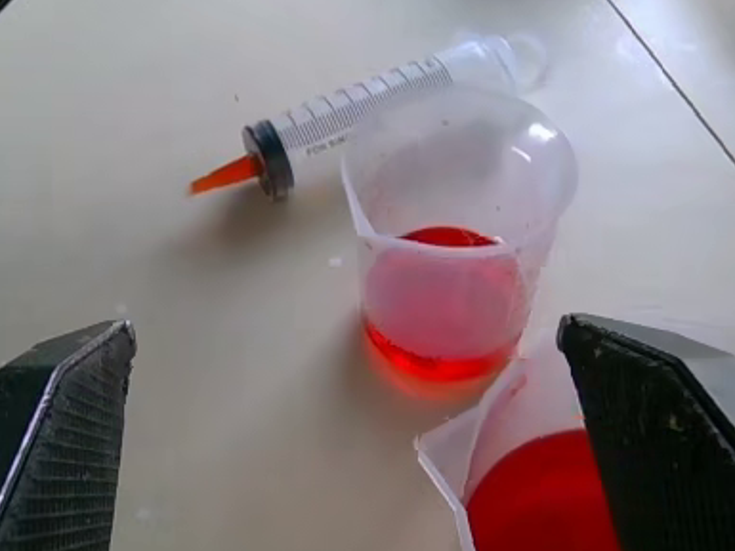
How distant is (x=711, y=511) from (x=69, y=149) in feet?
1.250

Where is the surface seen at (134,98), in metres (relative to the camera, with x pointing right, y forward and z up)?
(-0.129, 0.410, 0.099)

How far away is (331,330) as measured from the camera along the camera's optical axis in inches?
12.75

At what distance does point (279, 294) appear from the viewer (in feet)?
1.099

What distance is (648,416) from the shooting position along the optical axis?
0.271ft

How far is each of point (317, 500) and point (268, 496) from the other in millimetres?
19

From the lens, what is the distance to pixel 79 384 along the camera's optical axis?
0.078 metres

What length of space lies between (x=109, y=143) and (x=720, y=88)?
31.7cm

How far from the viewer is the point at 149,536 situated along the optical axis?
272 mm

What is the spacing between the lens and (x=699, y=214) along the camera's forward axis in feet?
1.181

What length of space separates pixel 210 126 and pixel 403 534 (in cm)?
23.3

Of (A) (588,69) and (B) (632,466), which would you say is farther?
(A) (588,69)

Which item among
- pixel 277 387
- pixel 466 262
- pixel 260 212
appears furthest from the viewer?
pixel 260 212

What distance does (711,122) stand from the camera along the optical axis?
1.291ft

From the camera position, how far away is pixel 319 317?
328 millimetres

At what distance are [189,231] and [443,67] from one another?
0.473 feet

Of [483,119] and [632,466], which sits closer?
[632,466]

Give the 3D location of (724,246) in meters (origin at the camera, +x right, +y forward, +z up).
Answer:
(0.156, 0.349, 0.012)

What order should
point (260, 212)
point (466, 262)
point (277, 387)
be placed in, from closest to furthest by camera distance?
point (466, 262) < point (277, 387) < point (260, 212)

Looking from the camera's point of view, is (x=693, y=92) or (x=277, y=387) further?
(x=693, y=92)

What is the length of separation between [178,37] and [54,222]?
14.5 centimetres

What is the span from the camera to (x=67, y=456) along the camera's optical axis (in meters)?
0.071

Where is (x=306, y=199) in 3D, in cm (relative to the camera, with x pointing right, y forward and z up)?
(-3.0, 36.7, 3.7)
